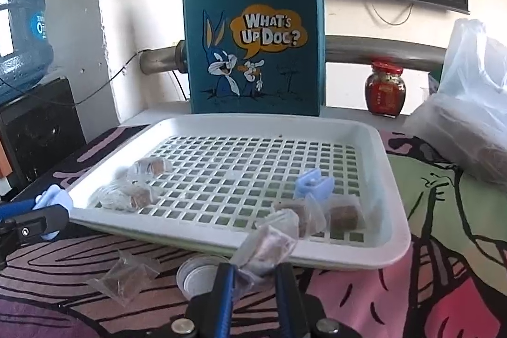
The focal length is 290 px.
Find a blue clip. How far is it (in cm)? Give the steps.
Pixel: (309, 183)
Endpoints: (295, 182), (334, 186)
Size in pixels = √((334 - 295)² + (186 - 182)²) = 39 px
Actual size ≈ 3.6 cm
Depth = focal length × actual size / size in pixels = 290 × 3.6 / 39 = 26.8 cm
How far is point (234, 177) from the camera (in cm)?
29.9
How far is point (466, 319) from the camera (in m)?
0.144
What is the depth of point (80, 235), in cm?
24.8
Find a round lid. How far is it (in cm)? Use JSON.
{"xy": [381, 65], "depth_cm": 46.0}
